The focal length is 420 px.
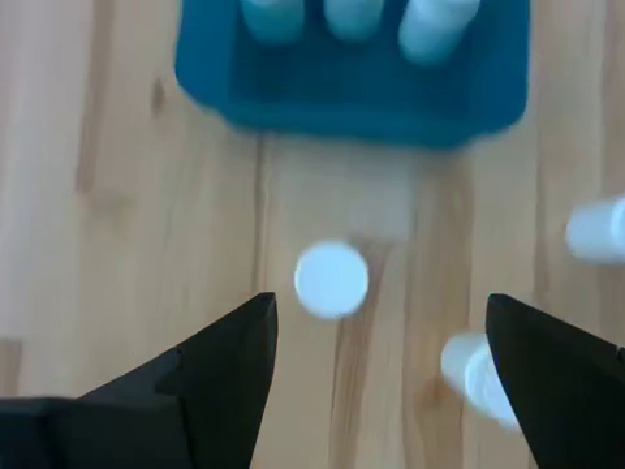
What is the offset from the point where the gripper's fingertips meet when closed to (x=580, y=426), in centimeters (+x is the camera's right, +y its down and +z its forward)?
(2.6, 1.2, -4.1)

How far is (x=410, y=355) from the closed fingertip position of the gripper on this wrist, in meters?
0.230

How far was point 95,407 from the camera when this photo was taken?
42 millimetres

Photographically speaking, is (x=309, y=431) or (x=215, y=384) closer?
(x=215, y=384)

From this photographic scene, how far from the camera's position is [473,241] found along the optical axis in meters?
0.324

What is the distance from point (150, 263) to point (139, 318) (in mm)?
41

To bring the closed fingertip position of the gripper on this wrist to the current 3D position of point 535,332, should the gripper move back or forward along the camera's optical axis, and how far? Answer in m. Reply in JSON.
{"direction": "back", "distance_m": 0.028}

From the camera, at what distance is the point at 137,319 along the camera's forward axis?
1.068 ft

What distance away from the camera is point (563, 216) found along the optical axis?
0.328 metres

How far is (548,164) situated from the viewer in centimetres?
32.9

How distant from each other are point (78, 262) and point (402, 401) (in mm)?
267

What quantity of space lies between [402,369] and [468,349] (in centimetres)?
6.9

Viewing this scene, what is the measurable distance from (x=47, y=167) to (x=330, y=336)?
9.81 inches

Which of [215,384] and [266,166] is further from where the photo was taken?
[266,166]

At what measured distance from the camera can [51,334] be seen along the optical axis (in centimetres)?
32.5

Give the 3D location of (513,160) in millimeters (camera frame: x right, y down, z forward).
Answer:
(162, -59, 328)

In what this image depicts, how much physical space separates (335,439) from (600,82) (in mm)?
362

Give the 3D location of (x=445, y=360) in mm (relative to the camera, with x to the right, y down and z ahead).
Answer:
(98, 92, 299)

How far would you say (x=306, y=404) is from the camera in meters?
0.319

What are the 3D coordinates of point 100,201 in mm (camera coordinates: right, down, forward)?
(-159, -25, 331)

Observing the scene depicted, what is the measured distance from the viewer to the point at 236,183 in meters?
0.330

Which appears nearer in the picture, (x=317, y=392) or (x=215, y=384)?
(x=215, y=384)

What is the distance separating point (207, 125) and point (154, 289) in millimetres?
132

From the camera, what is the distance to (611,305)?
0.318 m

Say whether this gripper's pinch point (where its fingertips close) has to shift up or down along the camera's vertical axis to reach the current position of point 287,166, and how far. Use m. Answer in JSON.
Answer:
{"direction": "up", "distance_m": 0.073}
